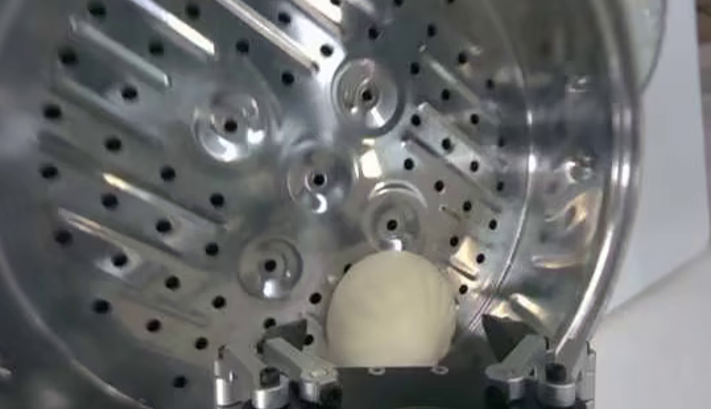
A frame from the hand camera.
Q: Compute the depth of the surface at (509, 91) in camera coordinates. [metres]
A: 0.258 metres.
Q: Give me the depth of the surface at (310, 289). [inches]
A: 9.5 inches.
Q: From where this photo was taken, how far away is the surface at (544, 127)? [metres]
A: 0.255 metres.
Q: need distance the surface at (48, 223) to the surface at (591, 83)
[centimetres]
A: 26.2 centimetres.
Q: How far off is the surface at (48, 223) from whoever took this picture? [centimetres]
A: 18.9 centimetres.
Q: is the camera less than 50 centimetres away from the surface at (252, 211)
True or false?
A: True.
